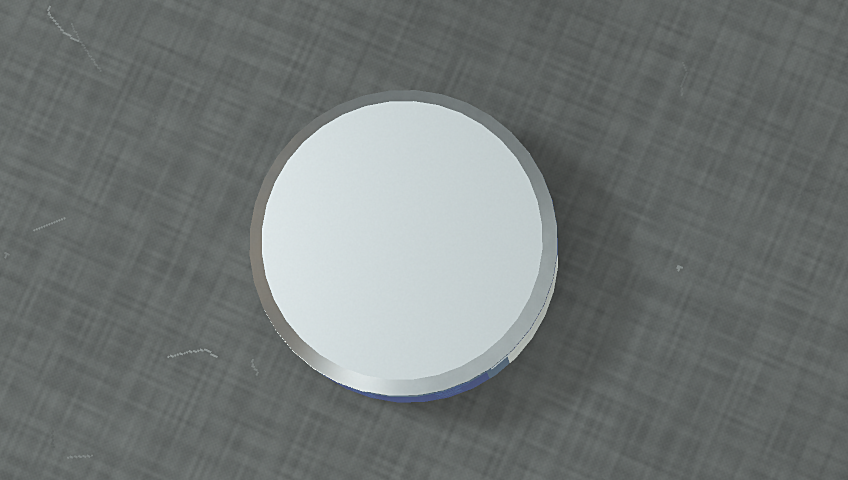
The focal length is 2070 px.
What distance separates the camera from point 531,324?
56.4 centimetres

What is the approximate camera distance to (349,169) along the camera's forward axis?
1.870 feet

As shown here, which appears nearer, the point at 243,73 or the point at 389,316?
the point at 389,316

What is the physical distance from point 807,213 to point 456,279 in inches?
4.23

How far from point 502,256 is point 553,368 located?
0.047 meters

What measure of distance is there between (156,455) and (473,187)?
0.401ft

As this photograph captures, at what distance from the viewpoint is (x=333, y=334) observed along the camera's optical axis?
1.849 ft

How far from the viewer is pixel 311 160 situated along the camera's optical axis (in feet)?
1.873

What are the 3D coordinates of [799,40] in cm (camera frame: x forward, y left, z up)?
(60.2, -10.9, 5.8)

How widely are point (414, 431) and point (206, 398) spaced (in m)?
0.061

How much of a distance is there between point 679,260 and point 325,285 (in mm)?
105

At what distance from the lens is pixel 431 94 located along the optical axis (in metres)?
0.575

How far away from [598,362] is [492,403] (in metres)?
0.032

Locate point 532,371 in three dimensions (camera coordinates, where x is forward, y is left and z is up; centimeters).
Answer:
(59.3, -3.1, -3.8)

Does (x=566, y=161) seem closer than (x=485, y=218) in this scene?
No

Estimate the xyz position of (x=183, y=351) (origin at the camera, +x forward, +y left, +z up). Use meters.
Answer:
(0.601, 0.070, -0.032)

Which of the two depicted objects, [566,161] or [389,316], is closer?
[389,316]

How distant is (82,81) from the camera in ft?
2.018

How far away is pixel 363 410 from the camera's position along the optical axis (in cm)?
59.5

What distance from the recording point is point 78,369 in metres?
0.603

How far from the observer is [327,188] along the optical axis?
57.0cm
